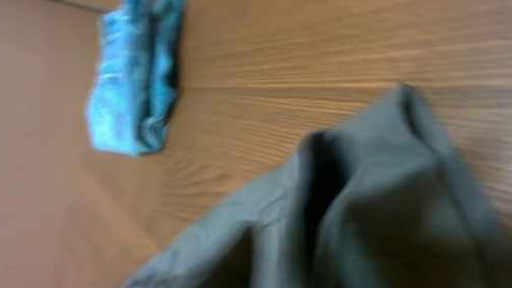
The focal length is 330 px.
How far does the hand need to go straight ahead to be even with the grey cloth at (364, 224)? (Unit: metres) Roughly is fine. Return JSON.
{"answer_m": 0.07}
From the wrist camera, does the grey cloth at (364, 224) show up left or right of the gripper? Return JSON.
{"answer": "right"}
